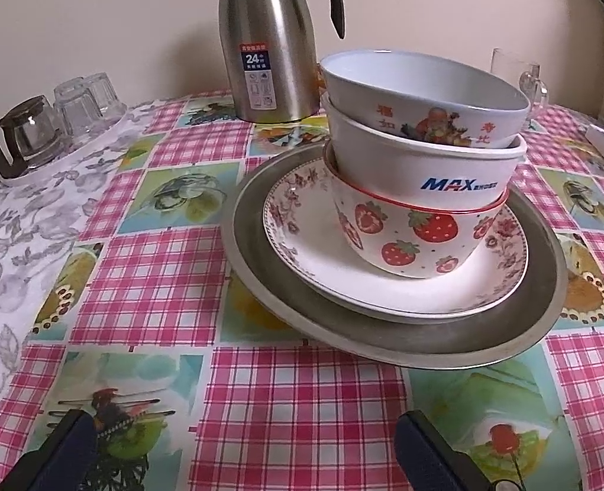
| more remote of point (x=139, y=422) and point (x=493, y=338) | point (x=139, y=422) |
| point (x=34, y=422) depth | 175 mm |
| range point (x=128, y=259) to point (x=139, y=422) | 161 mm |
